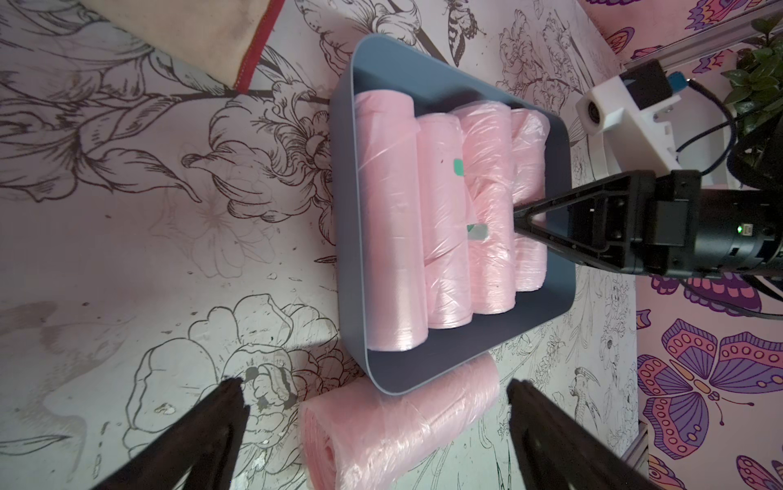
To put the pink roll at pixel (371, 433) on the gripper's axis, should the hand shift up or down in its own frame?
It's down in the gripper's frame.
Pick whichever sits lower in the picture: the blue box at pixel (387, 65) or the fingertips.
In the picture, the fingertips appear lower than the blue box at pixel (387, 65).
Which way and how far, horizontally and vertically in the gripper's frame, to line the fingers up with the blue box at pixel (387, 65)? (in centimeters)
You'd move 0.5 cm right and 10.1 cm up.
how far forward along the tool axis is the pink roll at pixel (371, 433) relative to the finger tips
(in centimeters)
1.8 cm more.
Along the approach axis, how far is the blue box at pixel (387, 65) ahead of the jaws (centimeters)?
Still 13.2 cm.
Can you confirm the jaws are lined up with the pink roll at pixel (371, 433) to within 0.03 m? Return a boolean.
false
